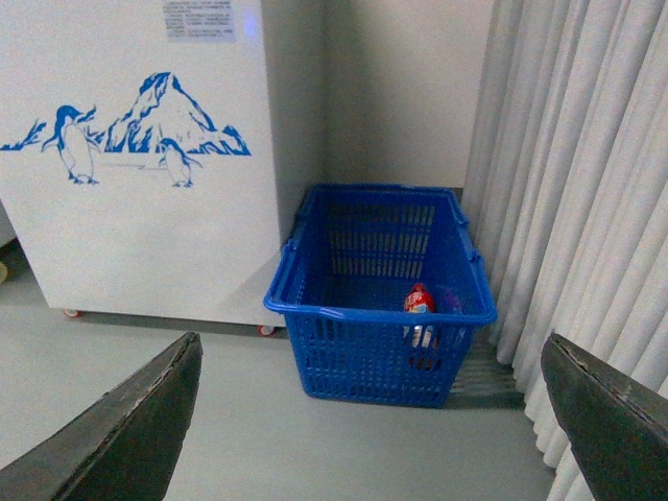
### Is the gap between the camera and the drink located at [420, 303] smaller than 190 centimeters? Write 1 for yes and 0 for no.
1

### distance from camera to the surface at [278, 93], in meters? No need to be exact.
0.66

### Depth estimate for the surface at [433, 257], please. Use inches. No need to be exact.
36

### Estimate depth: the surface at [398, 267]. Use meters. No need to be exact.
1.01

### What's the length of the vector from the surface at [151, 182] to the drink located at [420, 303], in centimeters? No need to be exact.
55

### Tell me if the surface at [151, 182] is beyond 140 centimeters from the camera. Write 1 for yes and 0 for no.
0

